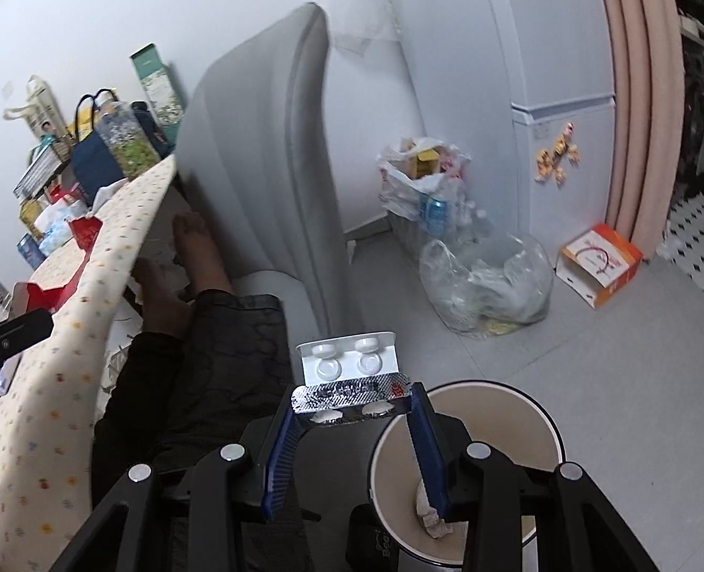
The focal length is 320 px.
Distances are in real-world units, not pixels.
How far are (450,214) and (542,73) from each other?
1.602 ft

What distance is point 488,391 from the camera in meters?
0.38

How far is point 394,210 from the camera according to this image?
40.24 inches

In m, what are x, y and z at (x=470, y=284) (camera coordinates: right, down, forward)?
(0.308, -0.007, 0.801)

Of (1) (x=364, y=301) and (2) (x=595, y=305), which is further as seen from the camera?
(1) (x=364, y=301)

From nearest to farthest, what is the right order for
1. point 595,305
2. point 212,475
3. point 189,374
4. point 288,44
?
1. point 212,475
2. point 288,44
3. point 189,374
4. point 595,305

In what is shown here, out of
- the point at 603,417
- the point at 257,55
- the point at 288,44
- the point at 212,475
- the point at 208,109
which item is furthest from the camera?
the point at 603,417

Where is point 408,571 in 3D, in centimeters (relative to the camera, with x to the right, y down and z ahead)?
(12.9, 64.1, 50.3)

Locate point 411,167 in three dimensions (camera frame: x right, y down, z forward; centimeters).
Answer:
(19.6, -39.7, 101.2)

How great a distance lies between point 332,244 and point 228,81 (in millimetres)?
395

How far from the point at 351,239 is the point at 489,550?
4.363 ft

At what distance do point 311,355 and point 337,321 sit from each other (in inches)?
11.51

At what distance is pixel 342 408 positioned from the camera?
0.11 meters

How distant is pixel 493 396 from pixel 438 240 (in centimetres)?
51.5

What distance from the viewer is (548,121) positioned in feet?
1.94

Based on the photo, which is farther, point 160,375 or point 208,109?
point 208,109

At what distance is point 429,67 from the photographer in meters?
0.80

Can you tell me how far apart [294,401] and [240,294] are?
1.886 feet

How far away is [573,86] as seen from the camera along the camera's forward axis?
54.5cm

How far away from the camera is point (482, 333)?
0.88 metres

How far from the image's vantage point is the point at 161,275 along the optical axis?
0.62m

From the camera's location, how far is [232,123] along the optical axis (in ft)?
1.62

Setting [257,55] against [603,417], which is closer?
[257,55]
